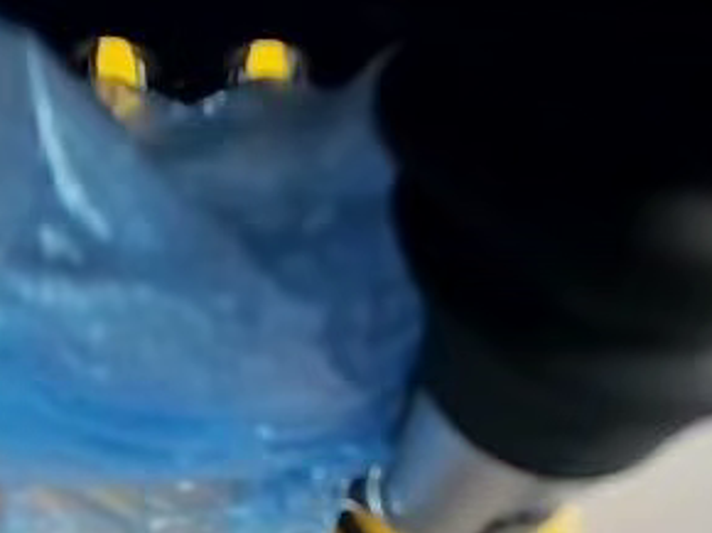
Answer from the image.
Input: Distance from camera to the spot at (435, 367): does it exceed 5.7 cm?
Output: Yes
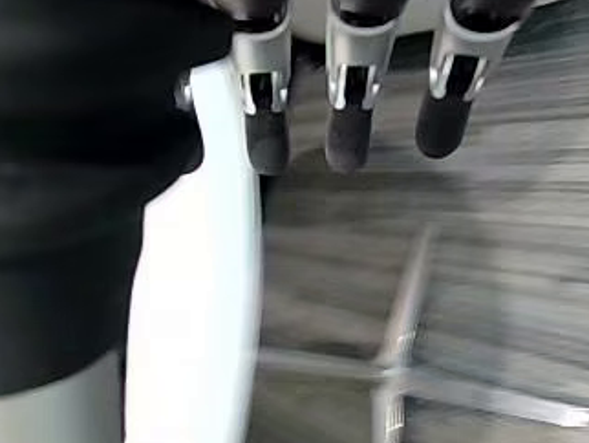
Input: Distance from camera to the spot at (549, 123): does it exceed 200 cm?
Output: No
